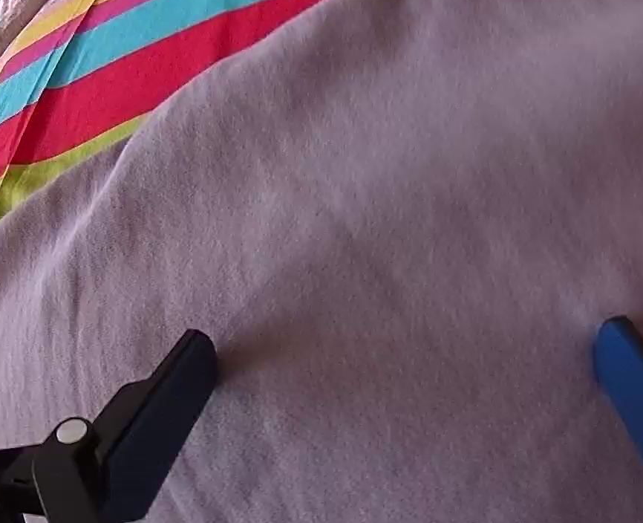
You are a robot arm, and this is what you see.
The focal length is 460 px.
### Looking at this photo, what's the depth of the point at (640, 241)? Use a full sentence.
From the look of it, the point at (640, 241) is 0.109 meters from the camera.

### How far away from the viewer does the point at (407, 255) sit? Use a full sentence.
The camera is separated from the point at (407, 255) by 0.129 meters.

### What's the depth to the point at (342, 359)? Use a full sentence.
The point at (342, 359) sits 0.126 meters from the camera.

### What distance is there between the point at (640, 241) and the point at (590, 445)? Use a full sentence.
Between the point at (640, 241) and the point at (590, 445), the distance is 0.061 meters.

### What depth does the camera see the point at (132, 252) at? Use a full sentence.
Relative to the camera, the point at (132, 252) sits at a depth of 0.147 meters.

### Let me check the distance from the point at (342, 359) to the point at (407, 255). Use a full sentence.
The Euclidean distance from the point at (342, 359) to the point at (407, 255) measures 0.035 meters.

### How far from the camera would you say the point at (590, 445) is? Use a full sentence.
The point at (590, 445) lies at roughly 0.095 meters from the camera.

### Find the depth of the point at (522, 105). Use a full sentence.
The distance from the camera to the point at (522, 105) comes out to 0.130 meters.

